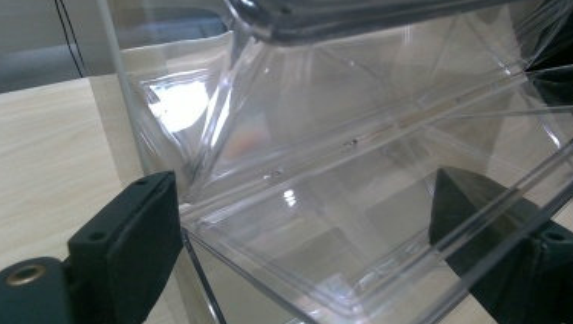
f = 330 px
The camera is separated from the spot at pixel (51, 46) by 1.234 metres.
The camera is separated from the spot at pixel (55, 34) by 1.212 metres.
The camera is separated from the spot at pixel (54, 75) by 1.297 metres.
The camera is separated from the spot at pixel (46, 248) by 0.223 metres.
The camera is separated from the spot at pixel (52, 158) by 0.285 metres.
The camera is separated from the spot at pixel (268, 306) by 0.215 metres.
